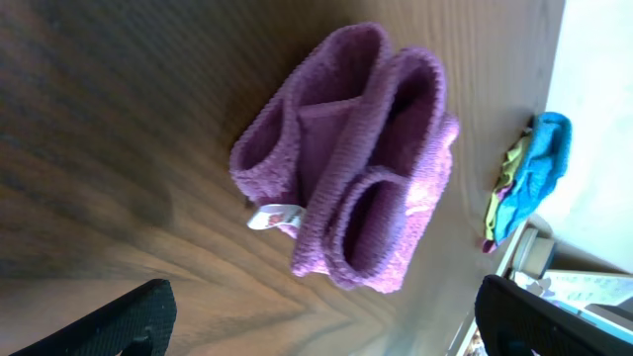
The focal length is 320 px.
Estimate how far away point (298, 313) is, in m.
0.21
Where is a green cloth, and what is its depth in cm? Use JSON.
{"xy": [510, 166], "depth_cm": 52.4}
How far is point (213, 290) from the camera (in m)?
0.15
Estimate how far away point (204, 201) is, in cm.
12.6
